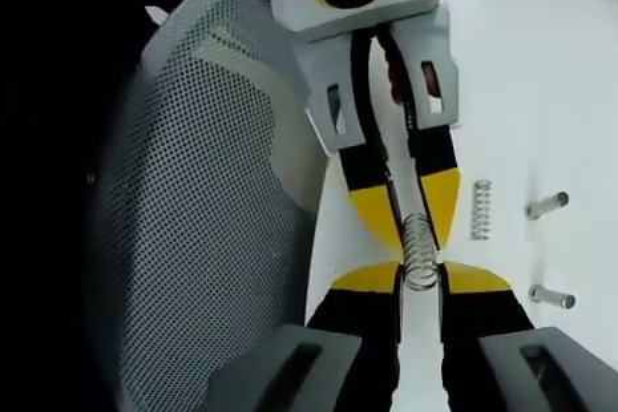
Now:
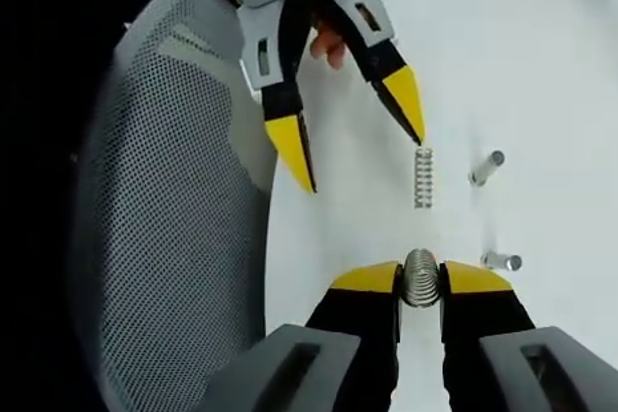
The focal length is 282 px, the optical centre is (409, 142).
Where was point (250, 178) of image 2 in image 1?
[293, 198]
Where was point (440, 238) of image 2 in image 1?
[493, 271]
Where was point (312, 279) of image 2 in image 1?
hidden
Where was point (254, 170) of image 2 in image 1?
[298, 189]
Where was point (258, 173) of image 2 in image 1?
[302, 192]
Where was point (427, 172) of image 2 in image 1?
[486, 204]
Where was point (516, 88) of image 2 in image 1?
[572, 119]
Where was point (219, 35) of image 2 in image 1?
[265, 39]
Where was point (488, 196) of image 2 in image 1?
[542, 230]
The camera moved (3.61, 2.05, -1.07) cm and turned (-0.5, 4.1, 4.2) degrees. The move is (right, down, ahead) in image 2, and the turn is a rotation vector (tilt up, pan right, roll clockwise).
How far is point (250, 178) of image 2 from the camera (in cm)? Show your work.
Same point in image 1: (293, 198)
Lens distortion: too large to triangulate
Estimated depth ≈ 25.2 cm
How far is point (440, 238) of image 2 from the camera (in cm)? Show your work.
Same point in image 1: (493, 271)
Lens distortion: too large to triangulate
Estimated depth ≈ 22.8 cm
